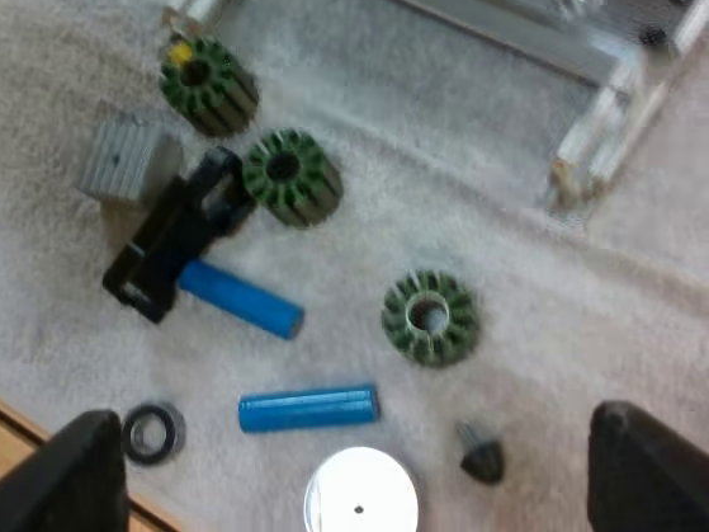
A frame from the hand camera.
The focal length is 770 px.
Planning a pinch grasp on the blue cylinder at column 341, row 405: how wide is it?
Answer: 0.6 inches.
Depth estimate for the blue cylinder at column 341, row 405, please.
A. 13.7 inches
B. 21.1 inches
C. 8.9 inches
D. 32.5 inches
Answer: A
